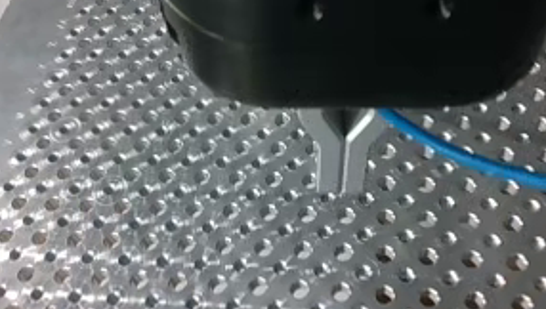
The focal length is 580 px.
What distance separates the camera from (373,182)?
302 mm

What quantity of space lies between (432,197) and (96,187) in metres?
0.182

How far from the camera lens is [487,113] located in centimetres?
31.5

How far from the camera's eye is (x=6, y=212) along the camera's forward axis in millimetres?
325

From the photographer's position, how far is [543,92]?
318mm

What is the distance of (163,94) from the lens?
0.358m

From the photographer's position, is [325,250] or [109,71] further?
[109,71]

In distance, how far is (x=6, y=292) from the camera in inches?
11.72

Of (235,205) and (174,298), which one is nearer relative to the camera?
(174,298)

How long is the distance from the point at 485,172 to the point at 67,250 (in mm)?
219

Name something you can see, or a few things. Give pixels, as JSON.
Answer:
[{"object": "blue cable", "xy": [504, 172]}]

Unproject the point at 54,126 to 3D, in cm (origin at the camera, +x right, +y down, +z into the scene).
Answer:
(-13.1, -1.7, 35.6)

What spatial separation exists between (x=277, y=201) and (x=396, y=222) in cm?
6.2

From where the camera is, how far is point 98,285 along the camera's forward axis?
29.3 centimetres

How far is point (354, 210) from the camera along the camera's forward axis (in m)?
0.295

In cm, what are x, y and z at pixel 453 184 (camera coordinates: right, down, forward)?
(9.3, 1.5, 29.4)

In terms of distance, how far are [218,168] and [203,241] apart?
0.044 meters

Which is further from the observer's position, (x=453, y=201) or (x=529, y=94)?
(x=529, y=94)
